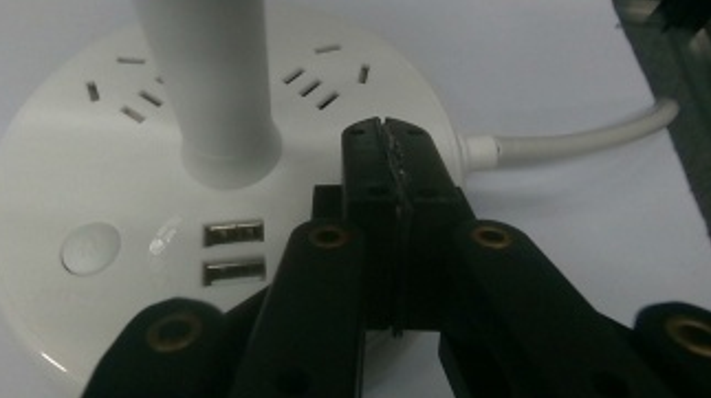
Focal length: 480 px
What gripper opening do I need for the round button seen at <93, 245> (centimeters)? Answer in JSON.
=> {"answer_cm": 1.2}
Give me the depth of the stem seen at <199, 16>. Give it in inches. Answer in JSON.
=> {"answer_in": 3.0}
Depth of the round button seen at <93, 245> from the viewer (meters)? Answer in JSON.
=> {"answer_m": 0.105}
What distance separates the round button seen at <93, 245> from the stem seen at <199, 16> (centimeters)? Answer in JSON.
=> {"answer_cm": 6.0}
